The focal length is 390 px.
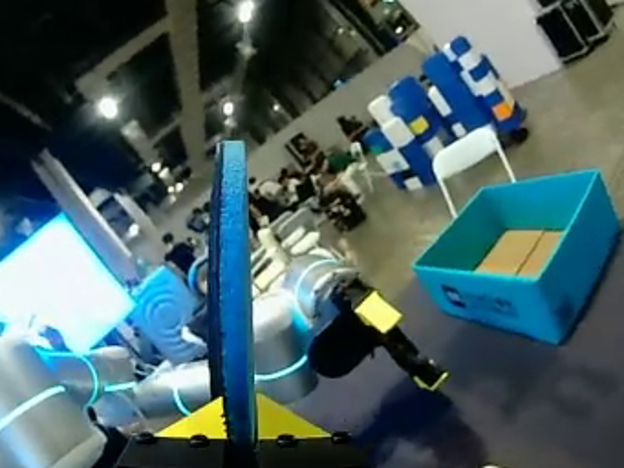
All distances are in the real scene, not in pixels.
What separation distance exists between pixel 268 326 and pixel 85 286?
63.08 inches

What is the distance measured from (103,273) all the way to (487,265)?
1.74m

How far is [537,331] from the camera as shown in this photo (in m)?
0.56

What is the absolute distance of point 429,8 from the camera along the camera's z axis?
17.540 ft

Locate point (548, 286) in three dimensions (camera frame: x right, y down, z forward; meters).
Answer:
(0.365, 0.071, 0.506)

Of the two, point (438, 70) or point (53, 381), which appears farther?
point (438, 70)

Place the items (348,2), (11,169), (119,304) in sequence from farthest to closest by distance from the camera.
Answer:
(348,2)
(11,169)
(119,304)

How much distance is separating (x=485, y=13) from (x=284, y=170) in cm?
461.3

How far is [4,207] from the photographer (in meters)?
5.06

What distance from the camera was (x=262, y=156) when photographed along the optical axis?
741.2 cm

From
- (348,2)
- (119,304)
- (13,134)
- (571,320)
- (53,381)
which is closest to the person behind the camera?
(53,381)

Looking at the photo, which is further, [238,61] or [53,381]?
[238,61]

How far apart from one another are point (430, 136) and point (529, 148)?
1.36 m

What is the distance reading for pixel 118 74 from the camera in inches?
212.34

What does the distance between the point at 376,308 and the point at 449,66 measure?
3.91m

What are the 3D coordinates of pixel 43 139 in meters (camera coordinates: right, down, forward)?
(-4.395, -1.675, 5.159)

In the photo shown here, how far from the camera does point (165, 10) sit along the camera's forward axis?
5032 millimetres

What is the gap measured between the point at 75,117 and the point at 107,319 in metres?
5.33

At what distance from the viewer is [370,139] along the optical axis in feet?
16.64

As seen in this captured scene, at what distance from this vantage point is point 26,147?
16.256ft

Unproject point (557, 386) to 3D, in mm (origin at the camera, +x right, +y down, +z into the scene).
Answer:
(382, 217, 464)

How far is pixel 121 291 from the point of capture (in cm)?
179.9

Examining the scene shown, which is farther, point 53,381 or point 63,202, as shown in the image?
point 63,202
